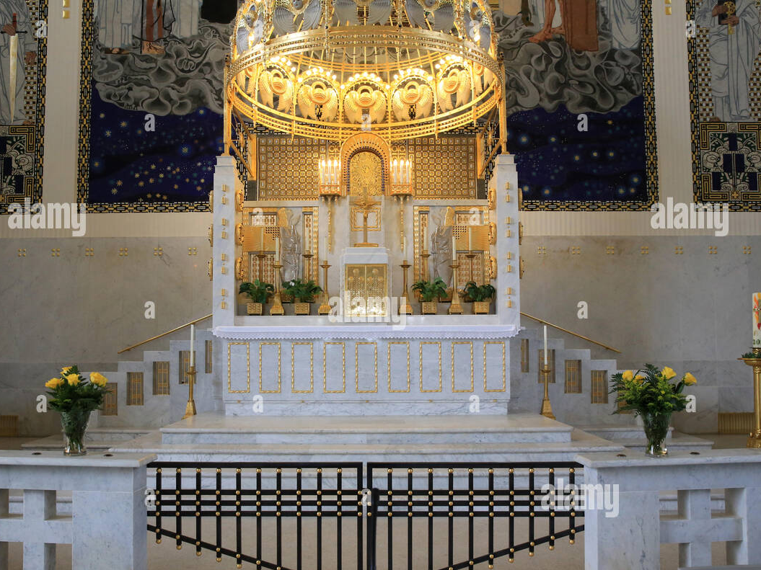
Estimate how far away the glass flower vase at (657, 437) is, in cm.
463.7
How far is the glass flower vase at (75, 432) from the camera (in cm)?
500.0
